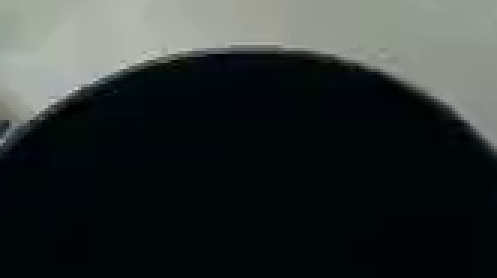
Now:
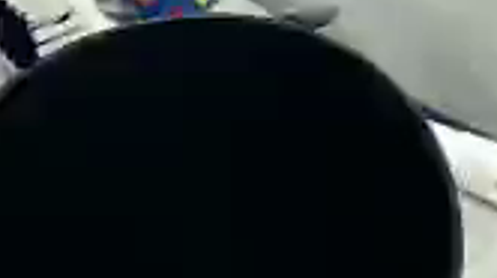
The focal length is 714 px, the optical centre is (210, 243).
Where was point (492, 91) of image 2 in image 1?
hidden
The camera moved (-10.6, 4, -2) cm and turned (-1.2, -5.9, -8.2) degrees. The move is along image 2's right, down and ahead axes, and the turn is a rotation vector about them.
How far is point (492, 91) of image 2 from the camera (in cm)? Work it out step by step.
Match in image 1: hidden, so can't triangulate
Estimated depth: about 30.4 cm
